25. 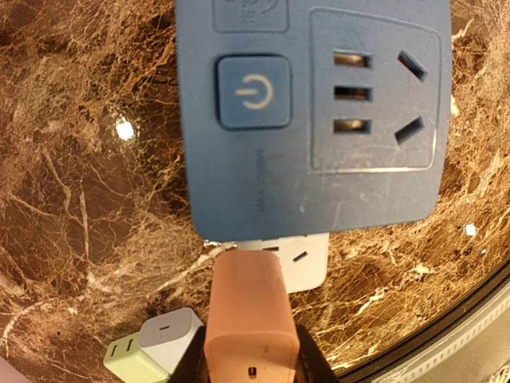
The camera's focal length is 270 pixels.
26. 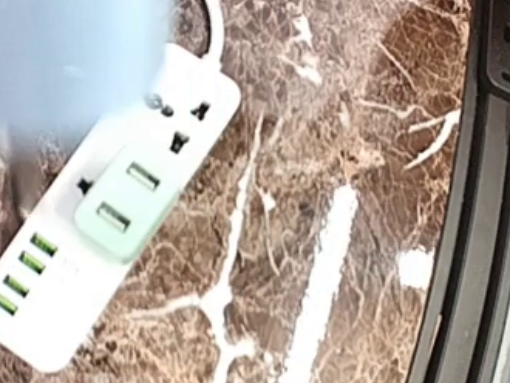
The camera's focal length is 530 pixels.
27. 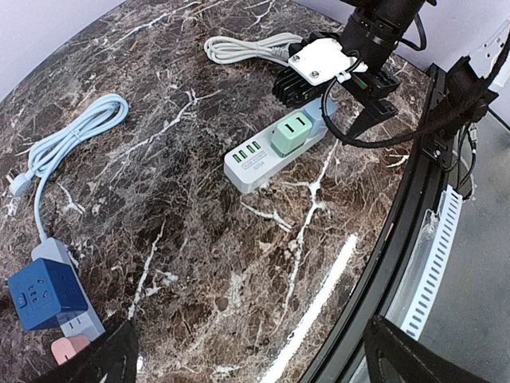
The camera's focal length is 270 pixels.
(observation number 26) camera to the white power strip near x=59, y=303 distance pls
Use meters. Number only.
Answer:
0.211
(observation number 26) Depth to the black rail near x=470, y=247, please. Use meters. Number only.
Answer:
0.293
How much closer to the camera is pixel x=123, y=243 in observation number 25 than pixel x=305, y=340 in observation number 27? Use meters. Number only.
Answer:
0.136
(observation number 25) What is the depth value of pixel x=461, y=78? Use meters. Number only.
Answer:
0.131
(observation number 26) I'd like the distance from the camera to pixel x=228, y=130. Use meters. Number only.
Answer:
0.275
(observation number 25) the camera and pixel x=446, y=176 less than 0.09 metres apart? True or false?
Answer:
false
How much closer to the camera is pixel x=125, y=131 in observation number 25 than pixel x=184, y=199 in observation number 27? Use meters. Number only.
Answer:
0.212
